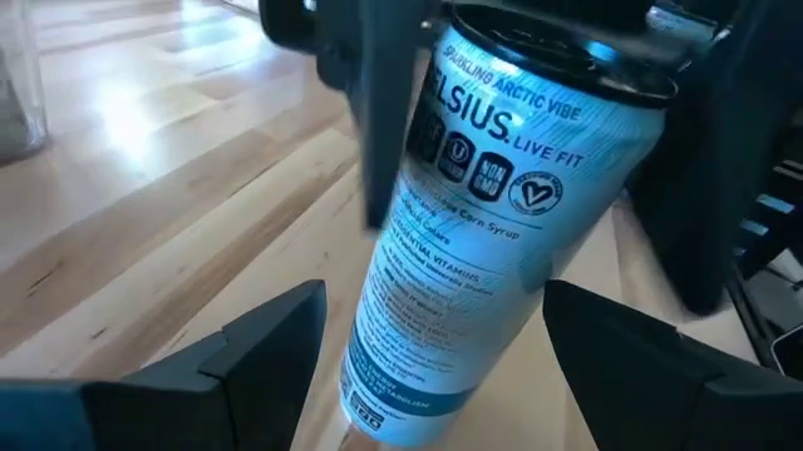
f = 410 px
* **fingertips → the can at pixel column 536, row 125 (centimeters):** 5.2
